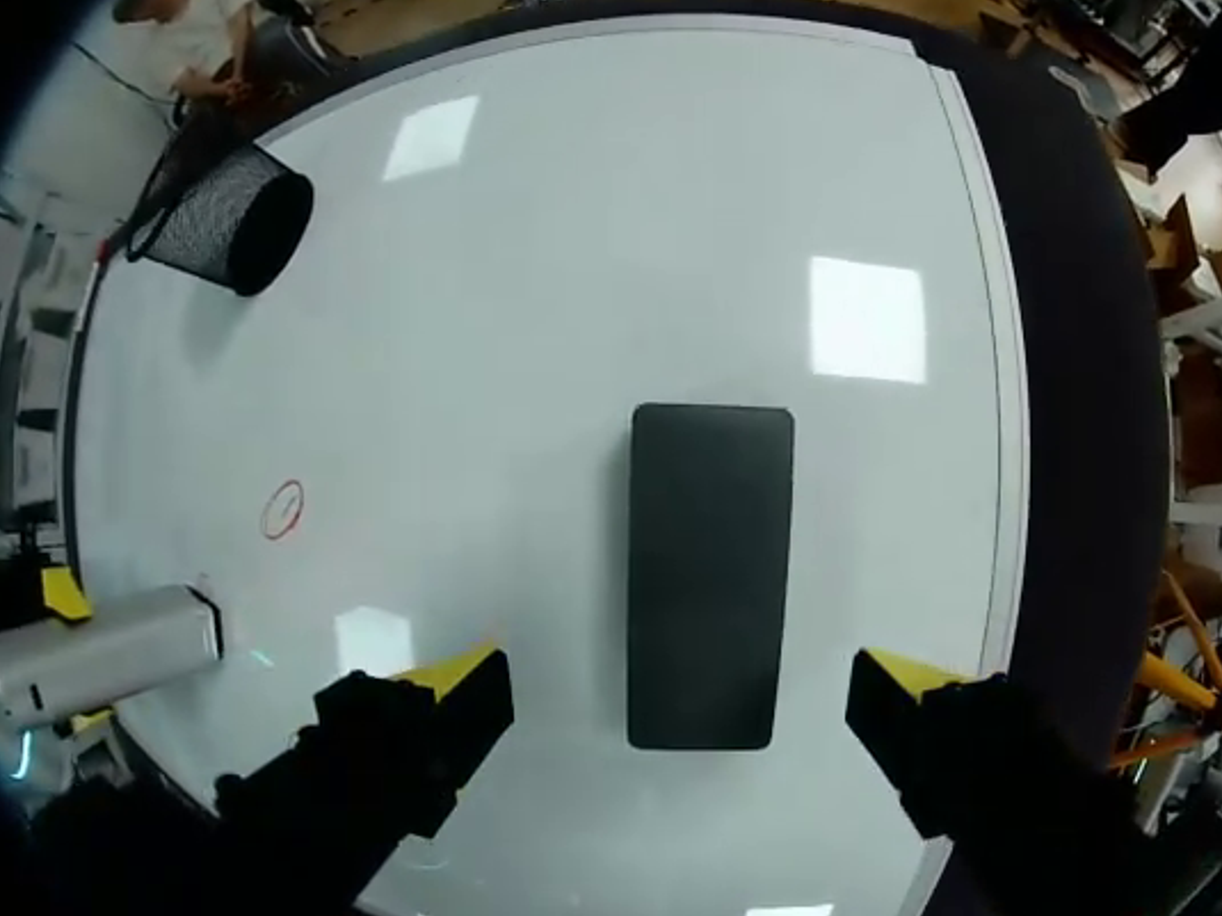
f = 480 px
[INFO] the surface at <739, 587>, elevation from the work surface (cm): 3.7
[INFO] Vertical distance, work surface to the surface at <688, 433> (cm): 3.6
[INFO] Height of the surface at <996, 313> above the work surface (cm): 0.0
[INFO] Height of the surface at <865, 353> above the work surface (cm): 0.0
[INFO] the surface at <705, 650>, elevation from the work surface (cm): 3.8
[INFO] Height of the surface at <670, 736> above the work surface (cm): 3.9
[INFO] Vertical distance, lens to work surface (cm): 17.5
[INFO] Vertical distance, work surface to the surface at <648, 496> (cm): 3.6
